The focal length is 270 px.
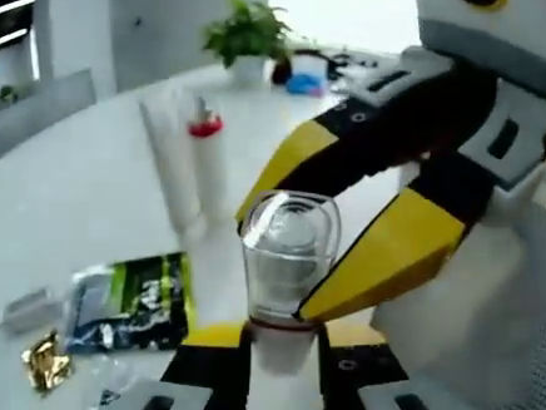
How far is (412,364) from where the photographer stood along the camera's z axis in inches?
7.32

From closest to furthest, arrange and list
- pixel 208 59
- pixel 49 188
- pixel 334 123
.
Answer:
pixel 334 123
pixel 49 188
pixel 208 59

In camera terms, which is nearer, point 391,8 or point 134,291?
point 134,291

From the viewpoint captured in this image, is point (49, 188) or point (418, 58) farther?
point (49, 188)

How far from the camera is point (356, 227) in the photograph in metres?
0.335

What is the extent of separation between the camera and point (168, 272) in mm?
265

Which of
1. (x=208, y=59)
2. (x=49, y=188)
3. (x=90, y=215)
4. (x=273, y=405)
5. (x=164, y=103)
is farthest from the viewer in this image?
(x=208, y=59)

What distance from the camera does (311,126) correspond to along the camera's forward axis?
98 mm

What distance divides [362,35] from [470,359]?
2321mm

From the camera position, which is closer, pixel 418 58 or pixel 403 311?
pixel 418 58

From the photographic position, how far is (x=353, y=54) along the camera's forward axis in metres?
1.394

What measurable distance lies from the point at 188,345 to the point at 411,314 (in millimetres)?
231

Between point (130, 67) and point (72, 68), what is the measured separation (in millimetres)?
1003

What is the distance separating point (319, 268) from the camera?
0.253 ft

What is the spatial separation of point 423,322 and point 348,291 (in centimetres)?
22.5

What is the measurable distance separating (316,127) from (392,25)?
2321 mm

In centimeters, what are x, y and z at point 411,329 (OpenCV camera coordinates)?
(13.6, 12.1, 21.5)

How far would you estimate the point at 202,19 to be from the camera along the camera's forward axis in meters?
2.120

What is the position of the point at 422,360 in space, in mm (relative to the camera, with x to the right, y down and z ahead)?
(139, 144, 187)

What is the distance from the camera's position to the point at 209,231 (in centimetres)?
32.6

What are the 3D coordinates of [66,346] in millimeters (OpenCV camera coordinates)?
(-206, 140, 176)

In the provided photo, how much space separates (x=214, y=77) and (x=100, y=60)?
1.942m

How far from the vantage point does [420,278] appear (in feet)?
0.221
